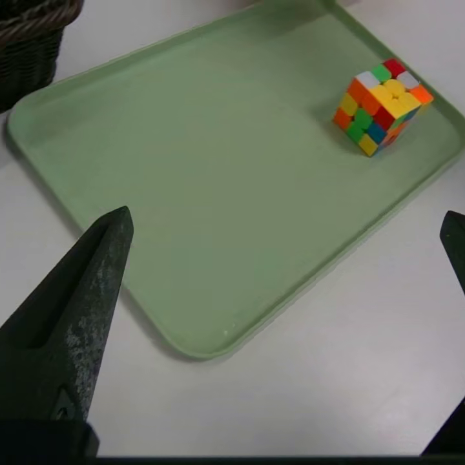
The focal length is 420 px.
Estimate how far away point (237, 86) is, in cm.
40.8
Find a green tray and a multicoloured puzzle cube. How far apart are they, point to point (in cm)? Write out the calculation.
Green tray: at (189, 134), depth ≈ 37.2 cm
Multicoloured puzzle cube: at (387, 97), depth ≈ 36.2 cm
Gap across the image ≈ 17.6 cm
Depth gap = 37.2 - 36.2 = 1.0 cm
Total distance = √(gap across the image² + depth gap²) = √(17.6² + 1.0²) = 17.6 cm
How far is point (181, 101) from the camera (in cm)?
38.6
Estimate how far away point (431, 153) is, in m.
0.421
